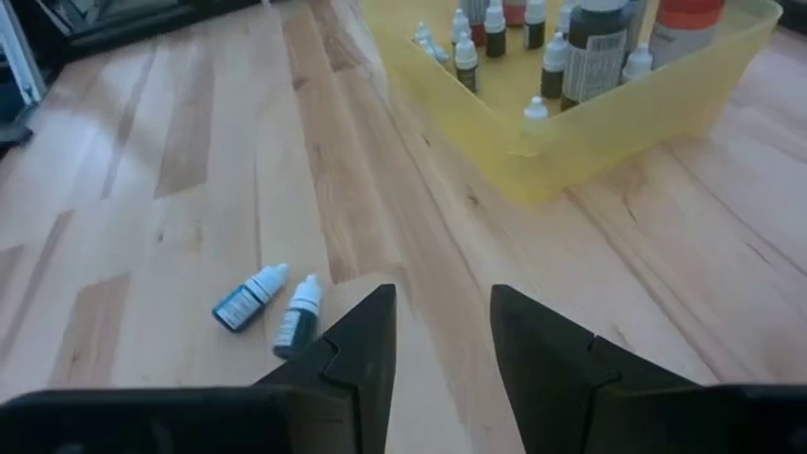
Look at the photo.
- Which side of the white cap @ x=556, y=56 is its far side from the gripper, left or right, as the camera sees it?
- Right
- To close the horizontal gap between the white cap @ x=556, y=56 and the gripper by moving only the white cap @ x=556, y=56, should it be shifted right or left?
- Left
